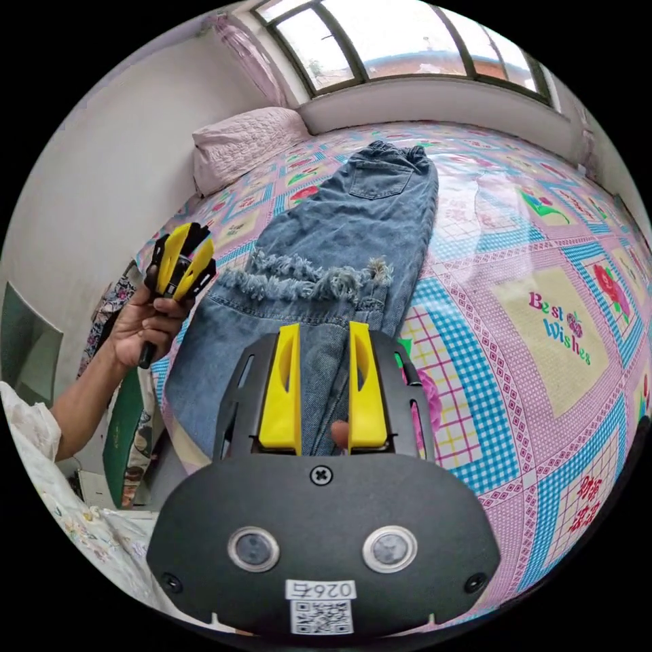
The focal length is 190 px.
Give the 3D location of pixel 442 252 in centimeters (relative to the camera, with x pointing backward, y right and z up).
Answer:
(-25.7, 18.3, 12.7)

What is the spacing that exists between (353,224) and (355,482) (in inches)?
15.12

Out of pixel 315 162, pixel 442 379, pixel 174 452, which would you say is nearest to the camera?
pixel 442 379

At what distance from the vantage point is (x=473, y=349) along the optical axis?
181mm

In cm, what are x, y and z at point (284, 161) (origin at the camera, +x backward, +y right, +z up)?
(-93.6, -27.5, 110.6)

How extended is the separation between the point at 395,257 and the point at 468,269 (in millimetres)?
112

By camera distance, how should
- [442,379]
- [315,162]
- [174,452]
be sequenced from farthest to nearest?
[315,162], [174,452], [442,379]

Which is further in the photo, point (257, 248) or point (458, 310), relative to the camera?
point (257, 248)

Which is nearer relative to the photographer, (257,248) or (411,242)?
(411,242)

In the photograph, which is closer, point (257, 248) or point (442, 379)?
point (442, 379)

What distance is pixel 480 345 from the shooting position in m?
0.180

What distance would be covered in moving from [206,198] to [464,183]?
1955mm

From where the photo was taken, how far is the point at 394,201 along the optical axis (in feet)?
1.093

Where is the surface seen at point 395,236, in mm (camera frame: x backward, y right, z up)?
(-285, 115, 159)

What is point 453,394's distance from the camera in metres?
0.171

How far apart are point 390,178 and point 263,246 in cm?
34.4

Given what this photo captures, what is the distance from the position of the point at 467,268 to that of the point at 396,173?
1.083 ft

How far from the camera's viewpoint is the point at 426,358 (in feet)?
0.647

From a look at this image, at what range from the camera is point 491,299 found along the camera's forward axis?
0.198 m

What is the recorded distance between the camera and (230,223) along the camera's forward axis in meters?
0.629

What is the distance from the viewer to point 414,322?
0.221m

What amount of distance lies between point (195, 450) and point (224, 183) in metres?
1.769

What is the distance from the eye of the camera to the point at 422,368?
194 mm
